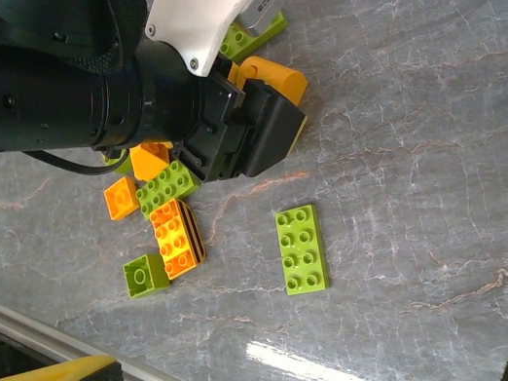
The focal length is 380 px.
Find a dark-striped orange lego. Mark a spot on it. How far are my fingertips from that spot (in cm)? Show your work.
Where the fingertips would meet: pixel (311, 372), depth ≈ 9.3 cm
Dark-striped orange lego: pixel (174, 238), depth ≈ 32.5 cm
Ahead = object depth - fingertip depth = 32.5 - 9.3 = 23.2 cm
Right of the fingertips ≈ -11.6 cm
Down from the fingertips ≈ -2.8 cm
Distance = √(ahead² + right² + down²) = √(23.2² + (-11.6)² + (-2.8)²) = 26.1 cm
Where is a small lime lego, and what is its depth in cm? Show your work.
Pixel: (145, 274)
Opposite edges: (138, 257), (151, 292)
Apparent size = √((151 - 138)² + (292 - 257)²) = 37 px
Actual size ≈ 3.4 cm
Depth = focal length × actual size / apparent size = 380 × 3.4 / 37 = 34.9 cm
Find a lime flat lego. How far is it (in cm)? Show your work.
Pixel: (303, 248)
Opposite edges: (294, 208), (308, 292)
Apparent size = √((308 - 294)² + (292 - 208)²) = 85 px
Actual size ≈ 6.4 cm
Depth = focal length × actual size / apparent size = 380 × 6.4 / 85 = 28.6 cm
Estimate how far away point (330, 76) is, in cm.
29.3
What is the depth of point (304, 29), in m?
0.306
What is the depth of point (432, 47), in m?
0.262
